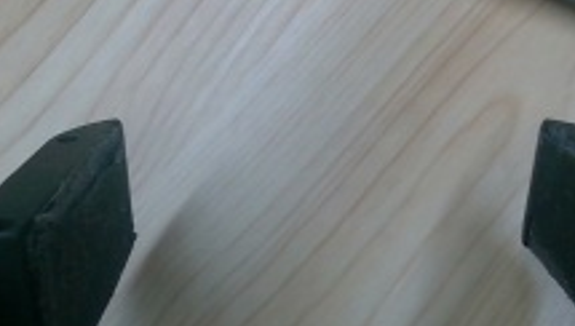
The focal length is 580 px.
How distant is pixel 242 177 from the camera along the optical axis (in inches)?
4.51

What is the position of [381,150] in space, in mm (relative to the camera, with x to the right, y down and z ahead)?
(19, -2, 116)

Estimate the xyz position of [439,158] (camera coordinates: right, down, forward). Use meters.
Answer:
(0.030, -0.001, 0.115)

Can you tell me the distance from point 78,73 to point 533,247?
9.8 cm

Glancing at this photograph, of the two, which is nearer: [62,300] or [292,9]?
[62,300]

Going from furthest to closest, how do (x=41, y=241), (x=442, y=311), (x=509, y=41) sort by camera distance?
(x=509, y=41)
(x=442, y=311)
(x=41, y=241)

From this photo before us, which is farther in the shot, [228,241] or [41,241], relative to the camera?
[228,241]

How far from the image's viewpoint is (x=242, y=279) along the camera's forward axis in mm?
107

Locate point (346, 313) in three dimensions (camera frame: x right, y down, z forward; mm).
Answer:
(11, 27, 104)

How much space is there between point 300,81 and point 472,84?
3.6 centimetres

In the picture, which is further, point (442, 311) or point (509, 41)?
point (509, 41)

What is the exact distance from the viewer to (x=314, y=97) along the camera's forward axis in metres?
0.121

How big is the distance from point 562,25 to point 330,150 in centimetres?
6.0

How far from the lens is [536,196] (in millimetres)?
97

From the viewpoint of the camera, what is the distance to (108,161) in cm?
8.8

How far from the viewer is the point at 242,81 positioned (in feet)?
0.404

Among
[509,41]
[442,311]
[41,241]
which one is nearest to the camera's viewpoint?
[41,241]

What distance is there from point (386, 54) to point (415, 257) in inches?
1.75

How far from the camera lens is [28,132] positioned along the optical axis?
12.0 cm

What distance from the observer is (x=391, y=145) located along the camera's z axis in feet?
0.383

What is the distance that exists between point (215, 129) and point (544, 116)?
67 millimetres

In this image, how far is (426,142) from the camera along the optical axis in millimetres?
117
